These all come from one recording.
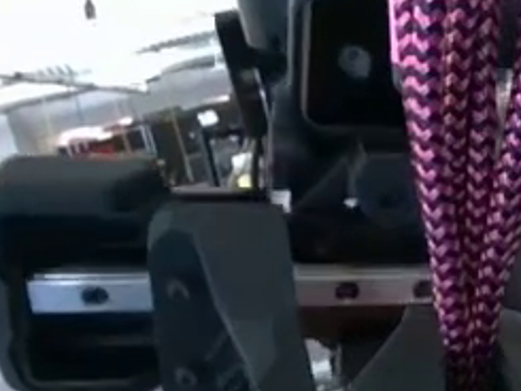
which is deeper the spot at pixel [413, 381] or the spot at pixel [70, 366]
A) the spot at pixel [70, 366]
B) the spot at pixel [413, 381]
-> A
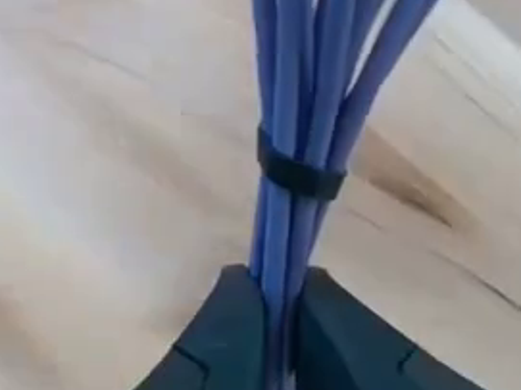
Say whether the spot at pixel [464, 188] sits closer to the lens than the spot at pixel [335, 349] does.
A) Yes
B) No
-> B
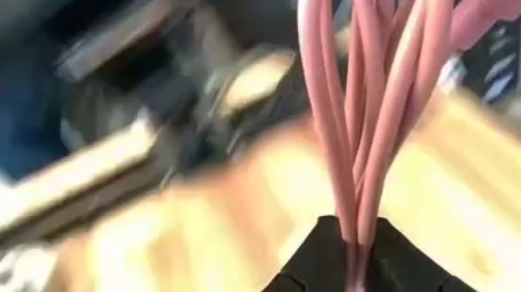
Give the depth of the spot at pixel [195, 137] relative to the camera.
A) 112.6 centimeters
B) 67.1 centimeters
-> B
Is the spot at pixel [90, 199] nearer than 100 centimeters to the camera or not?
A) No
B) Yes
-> B
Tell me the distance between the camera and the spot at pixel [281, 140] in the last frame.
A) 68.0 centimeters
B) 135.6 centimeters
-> A
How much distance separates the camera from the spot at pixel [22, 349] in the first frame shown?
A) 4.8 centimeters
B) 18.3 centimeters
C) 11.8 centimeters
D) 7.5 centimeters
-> B
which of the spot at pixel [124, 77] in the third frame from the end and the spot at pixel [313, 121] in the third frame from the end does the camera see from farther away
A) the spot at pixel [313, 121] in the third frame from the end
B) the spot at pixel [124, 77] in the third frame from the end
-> B
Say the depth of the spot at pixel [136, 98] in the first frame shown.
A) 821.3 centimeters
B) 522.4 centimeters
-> B
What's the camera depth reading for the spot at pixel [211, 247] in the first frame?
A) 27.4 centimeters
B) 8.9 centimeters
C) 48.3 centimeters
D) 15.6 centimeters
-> D
